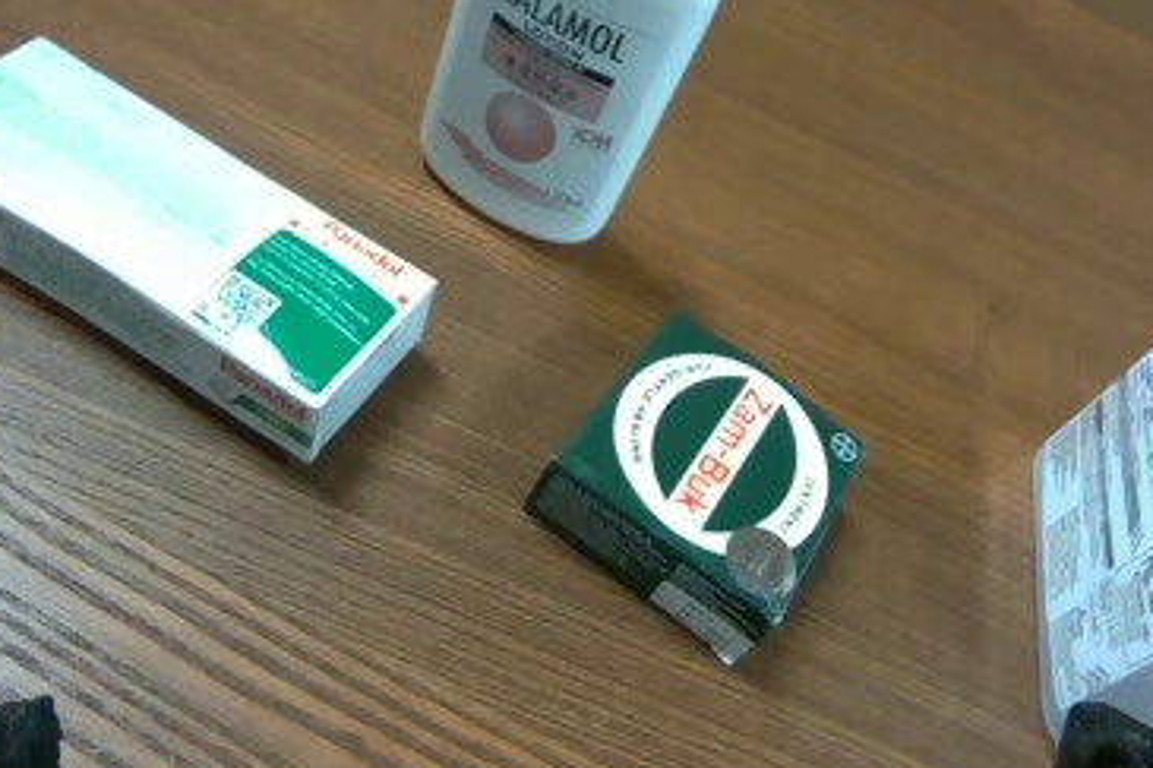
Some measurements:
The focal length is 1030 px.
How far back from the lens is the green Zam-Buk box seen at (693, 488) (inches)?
I'd estimate 9.4 inches.
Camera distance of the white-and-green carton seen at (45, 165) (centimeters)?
That's 23.2 centimeters.
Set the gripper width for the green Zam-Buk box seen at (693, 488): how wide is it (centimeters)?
Something like 6.1 centimeters.
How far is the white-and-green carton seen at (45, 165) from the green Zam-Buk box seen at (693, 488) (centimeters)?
Somewhere around 16.5 centimeters.
